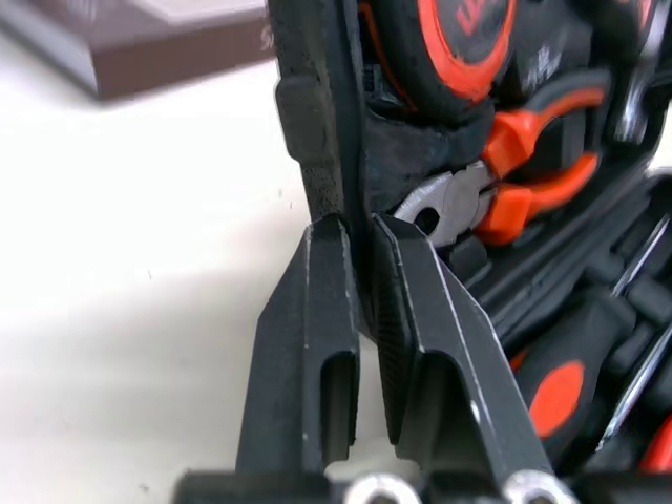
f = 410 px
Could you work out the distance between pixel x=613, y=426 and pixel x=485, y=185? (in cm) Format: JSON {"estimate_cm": 8.1}
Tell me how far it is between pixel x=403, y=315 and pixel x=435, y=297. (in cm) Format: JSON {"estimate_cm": 0.6}
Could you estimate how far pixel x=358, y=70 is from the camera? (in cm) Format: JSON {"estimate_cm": 8.1}
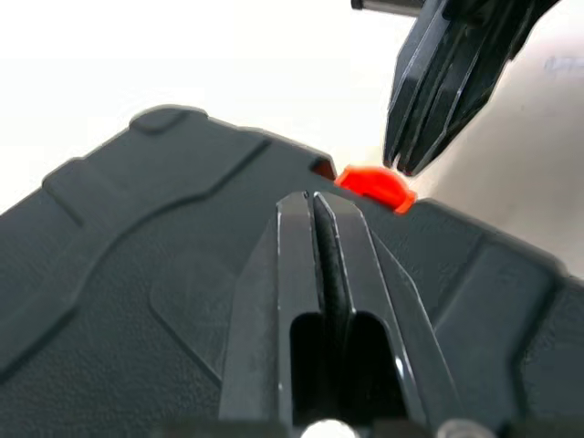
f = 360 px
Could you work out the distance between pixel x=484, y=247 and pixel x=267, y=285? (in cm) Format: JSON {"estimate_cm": 8.6}
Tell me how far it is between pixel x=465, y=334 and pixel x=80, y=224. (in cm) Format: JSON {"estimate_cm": 14.4}
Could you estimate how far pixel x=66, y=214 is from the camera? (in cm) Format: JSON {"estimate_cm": 15.0}
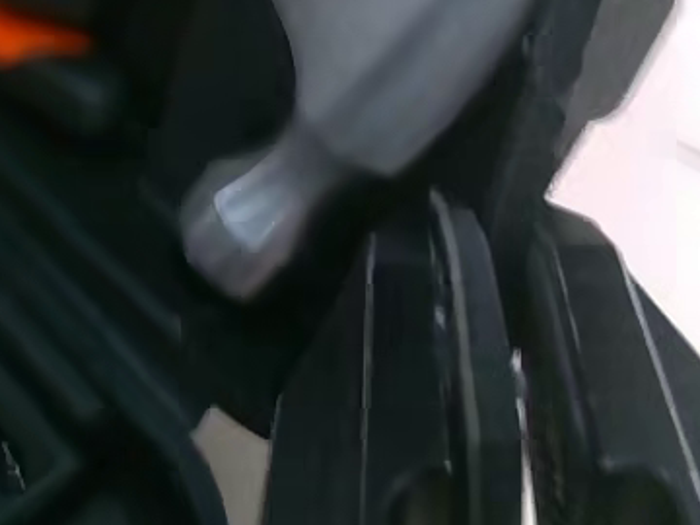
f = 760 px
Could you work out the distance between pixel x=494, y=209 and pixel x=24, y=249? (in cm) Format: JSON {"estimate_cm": 9.7}
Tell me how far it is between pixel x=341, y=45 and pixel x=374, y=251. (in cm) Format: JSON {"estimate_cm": 2.5}
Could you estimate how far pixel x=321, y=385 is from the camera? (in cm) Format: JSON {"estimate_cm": 6.6}
